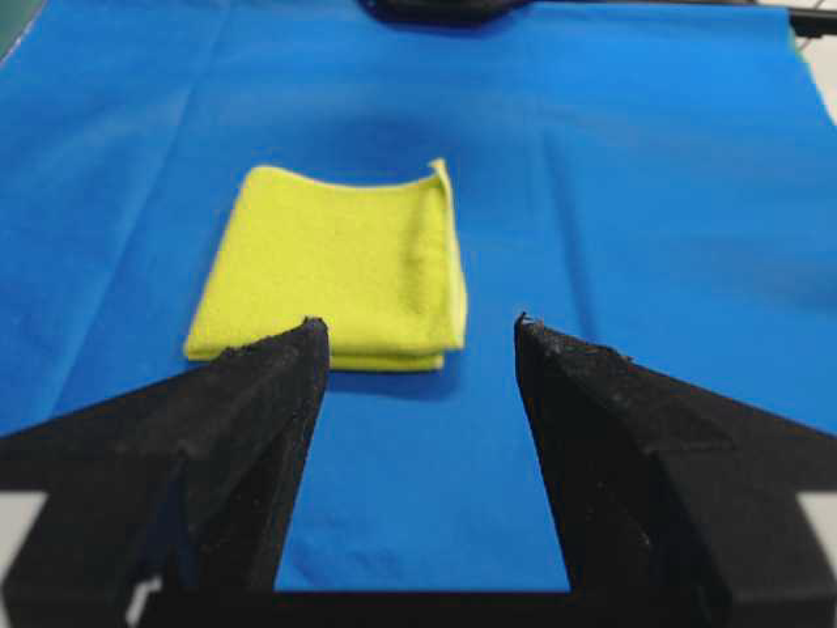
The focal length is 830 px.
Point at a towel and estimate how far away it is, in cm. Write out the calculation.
Pixel: (358, 258)
Edge pixels: (213, 265), (461, 265)
Size in the image = 461 - 213 = 248 px
Physical size ≈ 14.6 cm
Distance = focal length · physical size / size in the image = 830 · 14.6 / 248 = 48.9 cm
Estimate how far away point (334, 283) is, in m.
0.482
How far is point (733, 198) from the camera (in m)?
0.575
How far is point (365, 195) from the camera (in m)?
0.539
